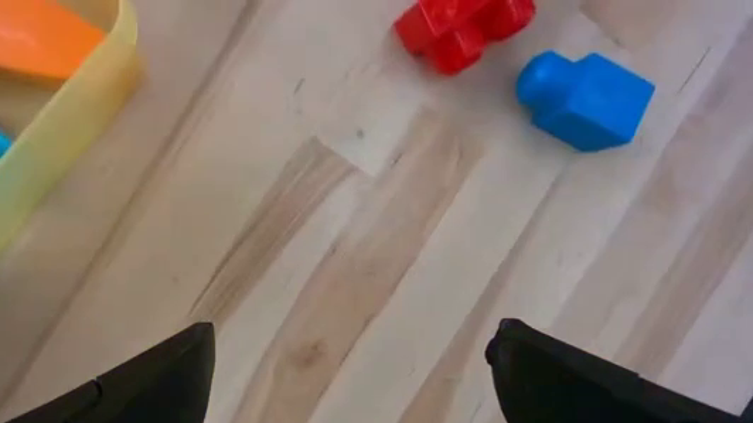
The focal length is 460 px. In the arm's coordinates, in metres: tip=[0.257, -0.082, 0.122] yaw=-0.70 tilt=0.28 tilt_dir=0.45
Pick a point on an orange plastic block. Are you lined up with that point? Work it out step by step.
Orange plastic block: pixel (24, 36)
Going straight down, the gripper lands at: (299, 271)
Offset right in the image ≈ -0.117 m
Offset up in the image ≈ 0.105 m
Image right, in the arm's axes = (cos(yaw), sin(yaw)) = (cos(-0.70), sin(-0.70)) = (0.765, -0.644)
Image up, in the arm's axes = (-sin(yaw), cos(yaw)) = (0.644, 0.765)
Move = offset right × image right + offset up × image up = -0.117 × (0.765, -0.644) + 0.105 × (0.644, 0.765) = (-0.022, 0.156) m
Target = tip + move = (0.257, -0.082) + (-0.022, 0.156) = (0.235, 0.074) m
Length of the move = √((-0.022)² + 0.156²) = 0.158 m
Lined up (within 0.02 m)? 0.158 ≥ 0.02, so no
